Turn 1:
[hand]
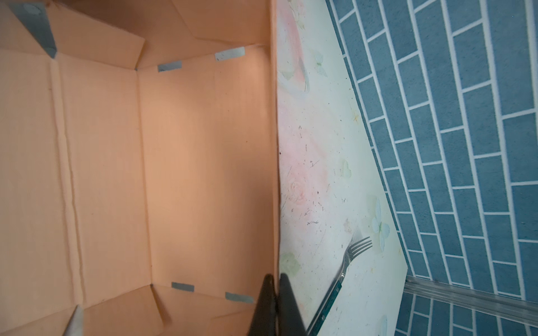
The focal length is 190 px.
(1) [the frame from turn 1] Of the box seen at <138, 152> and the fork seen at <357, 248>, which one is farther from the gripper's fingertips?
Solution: fork
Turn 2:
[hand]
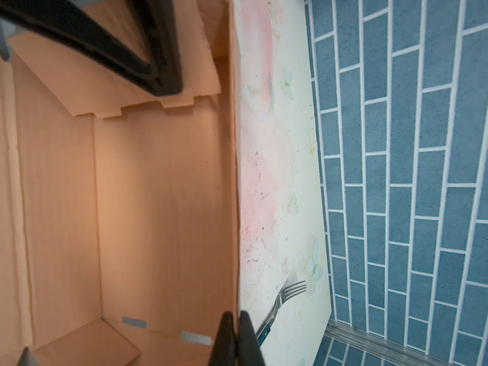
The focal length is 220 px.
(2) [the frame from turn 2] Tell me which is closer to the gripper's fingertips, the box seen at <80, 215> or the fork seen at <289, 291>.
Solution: box
